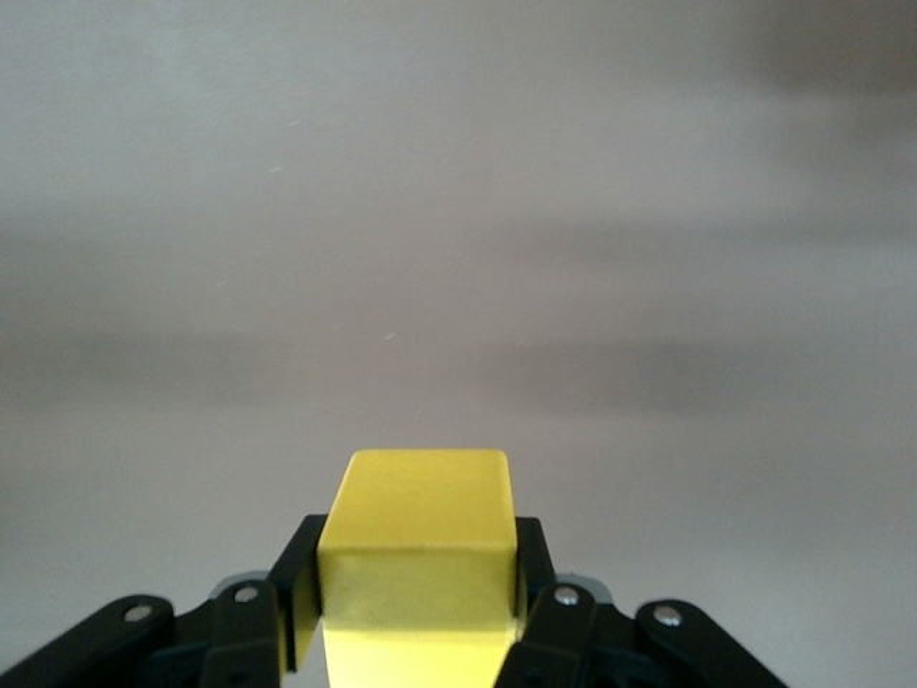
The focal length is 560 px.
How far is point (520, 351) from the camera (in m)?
0.439
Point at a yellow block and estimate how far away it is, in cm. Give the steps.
Location: (419, 538)
Endpoints: (318, 569), (515, 569)
Size in pixels = 515 − 318 = 197 px
Physical size ≈ 4.7 cm
Depth = focal length × physical size / size in pixels = 560 × 4.7 / 197 = 13.4 cm
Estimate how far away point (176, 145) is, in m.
0.379
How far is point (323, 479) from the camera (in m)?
0.479
